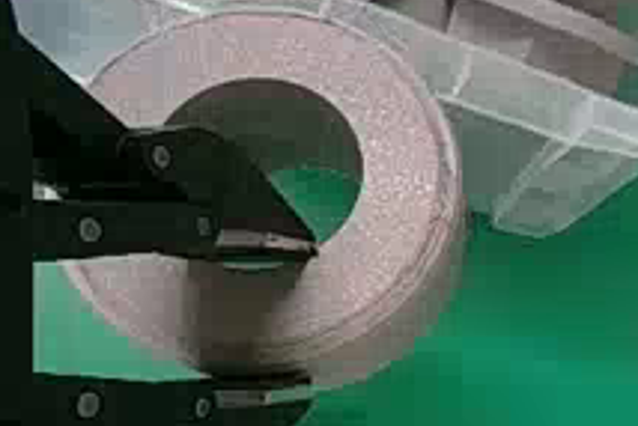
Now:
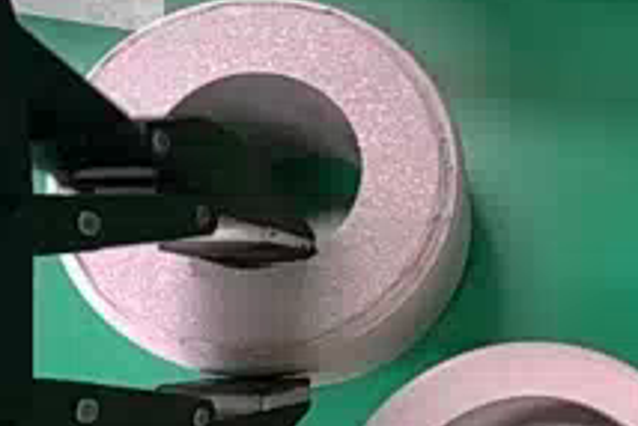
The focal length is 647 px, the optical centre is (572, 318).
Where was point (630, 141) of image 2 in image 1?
hidden
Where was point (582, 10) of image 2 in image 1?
[328, 209]
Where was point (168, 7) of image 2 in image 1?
out of view
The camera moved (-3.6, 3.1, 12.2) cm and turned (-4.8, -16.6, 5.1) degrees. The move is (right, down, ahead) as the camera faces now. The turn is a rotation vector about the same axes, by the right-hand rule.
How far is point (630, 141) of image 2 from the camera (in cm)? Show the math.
Match in image 1: hidden, so can't triangulate
Depth by eye ~ 22.1 cm
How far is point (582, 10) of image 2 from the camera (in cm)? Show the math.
Match in image 1: (328, 209)
Lens distortion: small
With the camera's turn undone = (328, 209) rotated by (4.8, 16.6, -5.1) degrees = (513, 174)
Shift in y = 174 - 10 = 164 px
Pixels from centre = 174 - 318 = -144 px
Depth = (focal length * move down - pixels from centre * move ahead) / shift = (647 * 3.1 - (-144) * 12.2) / 164 = (2005.7 - (-1756.8)) / 164 = 3762.5 / 164 = 22.9 cm
